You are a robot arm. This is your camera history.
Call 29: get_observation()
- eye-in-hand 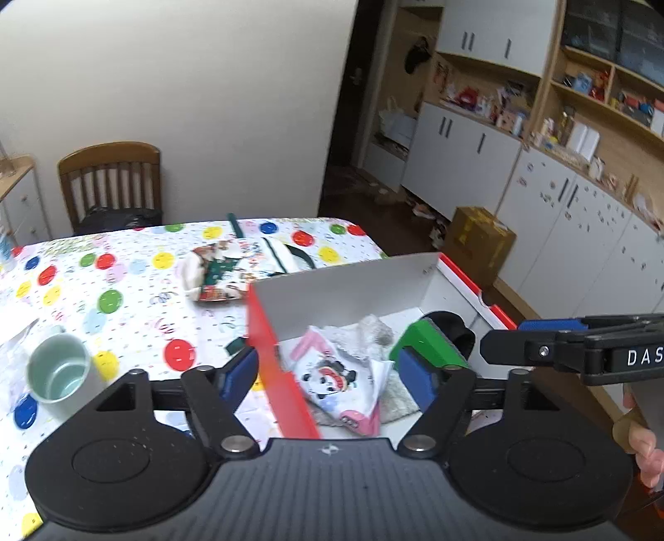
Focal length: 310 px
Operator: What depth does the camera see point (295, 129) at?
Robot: approx. 1.195m
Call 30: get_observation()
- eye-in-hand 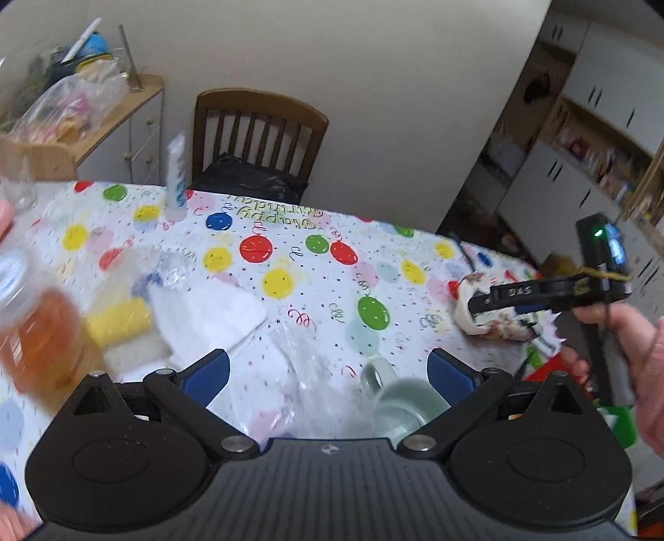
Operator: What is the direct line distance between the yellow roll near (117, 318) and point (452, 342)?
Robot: approx. 0.403m
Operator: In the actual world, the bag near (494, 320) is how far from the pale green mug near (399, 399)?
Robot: approx. 0.237m
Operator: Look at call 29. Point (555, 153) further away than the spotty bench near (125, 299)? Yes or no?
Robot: yes
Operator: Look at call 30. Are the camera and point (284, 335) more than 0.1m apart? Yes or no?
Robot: yes
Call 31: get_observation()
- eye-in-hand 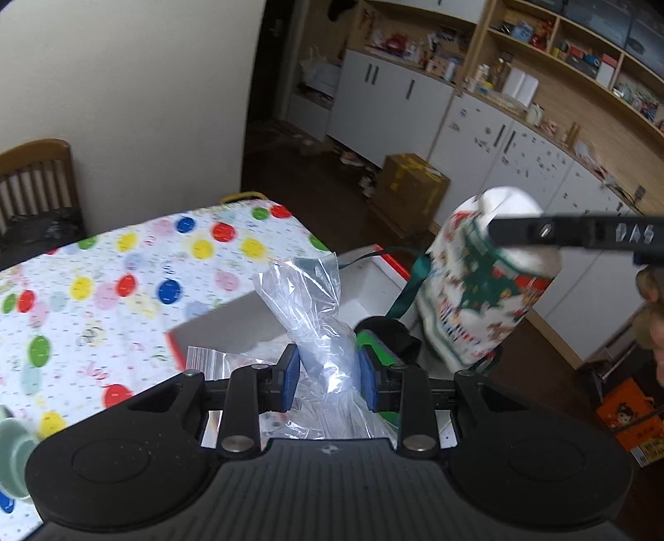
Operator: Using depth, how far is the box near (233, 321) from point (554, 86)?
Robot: approx. 2.114m
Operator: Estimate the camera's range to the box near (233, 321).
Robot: approx. 0.306m
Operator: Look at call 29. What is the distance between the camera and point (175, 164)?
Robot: approx. 1.056m
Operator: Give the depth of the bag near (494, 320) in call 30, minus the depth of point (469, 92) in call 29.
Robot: -1.658m
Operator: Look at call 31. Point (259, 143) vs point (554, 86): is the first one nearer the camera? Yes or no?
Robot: no
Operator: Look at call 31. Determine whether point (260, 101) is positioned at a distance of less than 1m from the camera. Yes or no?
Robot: no
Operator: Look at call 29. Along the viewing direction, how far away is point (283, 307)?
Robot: approx. 0.352m
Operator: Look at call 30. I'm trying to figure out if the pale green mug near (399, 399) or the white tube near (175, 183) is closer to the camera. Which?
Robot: the pale green mug
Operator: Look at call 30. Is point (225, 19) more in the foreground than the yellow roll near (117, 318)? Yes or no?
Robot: no
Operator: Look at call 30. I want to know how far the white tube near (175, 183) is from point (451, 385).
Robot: approx. 0.377m
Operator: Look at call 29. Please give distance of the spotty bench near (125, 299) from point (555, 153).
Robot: approx. 2.127m
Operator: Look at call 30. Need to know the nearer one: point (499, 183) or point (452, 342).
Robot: point (452, 342)
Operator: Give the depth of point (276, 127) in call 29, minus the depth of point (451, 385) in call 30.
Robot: 1.039m
